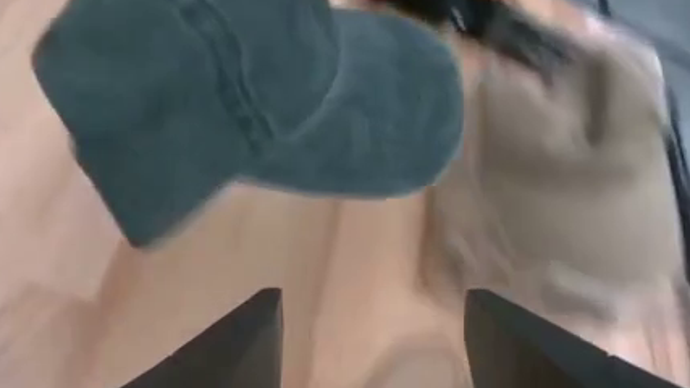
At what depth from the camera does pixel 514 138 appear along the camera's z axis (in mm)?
380

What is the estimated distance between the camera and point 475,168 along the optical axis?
0.40 m

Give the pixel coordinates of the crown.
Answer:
[391,105]

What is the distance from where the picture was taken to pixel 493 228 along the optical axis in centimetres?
39.7

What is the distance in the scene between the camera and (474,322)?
0.329 feet

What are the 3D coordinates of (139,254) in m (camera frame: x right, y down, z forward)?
(-0.131, 0.039, 0.330)

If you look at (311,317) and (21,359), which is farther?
(311,317)

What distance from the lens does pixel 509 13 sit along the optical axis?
626mm

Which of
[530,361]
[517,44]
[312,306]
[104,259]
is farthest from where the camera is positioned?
[517,44]

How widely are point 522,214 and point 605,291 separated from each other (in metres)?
0.08

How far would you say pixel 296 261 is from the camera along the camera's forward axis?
14.71 inches

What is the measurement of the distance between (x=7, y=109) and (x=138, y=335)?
0.573ft

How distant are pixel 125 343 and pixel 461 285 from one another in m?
0.26

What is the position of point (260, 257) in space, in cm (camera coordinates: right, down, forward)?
(-5.9, 4.5, 36.4)

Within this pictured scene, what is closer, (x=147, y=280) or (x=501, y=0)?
(x=147, y=280)

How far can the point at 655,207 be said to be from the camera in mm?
388

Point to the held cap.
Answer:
(246, 89)

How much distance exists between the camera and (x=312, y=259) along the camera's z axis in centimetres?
37.9

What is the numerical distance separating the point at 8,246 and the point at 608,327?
465 mm
